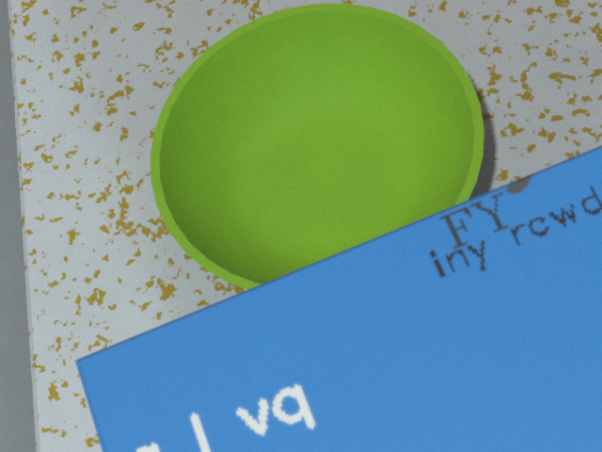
In this picture, how far from the camera is the point at (338,184)? In cm, please. Tell me briefly.
45 cm, roughly.

Which one is closer to the lens, the point at (268,396) or the point at (589,54), in this image? Answer in a sentence.
I'd say the point at (268,396).

If I drew a straight line from the bowl @ (312,139) to the point at (179,7), how long would it be? In cm, please. Answer in a sentence.
It's about 8 cm.

How much more remote from the camera is the point at (179,7) than the point at (342,345)? In cm, please. Tell me briefly.
About 30 cm further away.

Where along the depth axis is the bowl @ (312,139), counting from the camera? In cm, please. Answer in a sentence.
Its depth is about 46 cm.

What's the range from the camera to the point at (551,361)? In cm, please. Answer in a sentence.
I'd estimate 19 cm.

